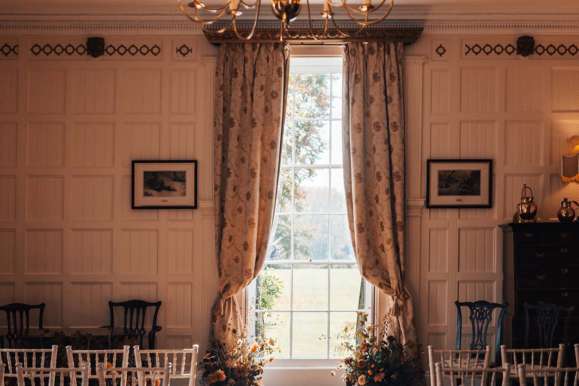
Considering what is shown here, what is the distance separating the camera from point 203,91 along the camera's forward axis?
7.29 meters

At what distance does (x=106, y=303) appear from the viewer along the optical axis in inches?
284

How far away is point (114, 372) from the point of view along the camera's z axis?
11.9 feet

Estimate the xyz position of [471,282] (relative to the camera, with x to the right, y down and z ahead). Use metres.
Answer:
(1.83, 0.90, 7.06)

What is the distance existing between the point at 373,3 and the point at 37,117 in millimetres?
3617

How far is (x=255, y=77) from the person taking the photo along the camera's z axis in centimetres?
718

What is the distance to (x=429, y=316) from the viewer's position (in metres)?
7.06

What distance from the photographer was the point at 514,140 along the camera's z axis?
7.12 meters

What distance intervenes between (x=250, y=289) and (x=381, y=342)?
1.48m

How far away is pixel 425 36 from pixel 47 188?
4170mm

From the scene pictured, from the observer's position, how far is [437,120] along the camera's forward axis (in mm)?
7182

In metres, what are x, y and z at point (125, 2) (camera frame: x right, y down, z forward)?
(-1.61, -1.88, 7.04)

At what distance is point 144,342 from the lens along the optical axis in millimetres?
6975

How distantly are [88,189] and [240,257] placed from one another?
1.72 meters

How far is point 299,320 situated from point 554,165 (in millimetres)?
3057

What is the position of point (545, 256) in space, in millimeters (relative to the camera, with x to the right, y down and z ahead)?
(2356, 585, 6429)

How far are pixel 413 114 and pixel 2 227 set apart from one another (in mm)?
4345

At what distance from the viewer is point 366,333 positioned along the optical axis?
6965mm
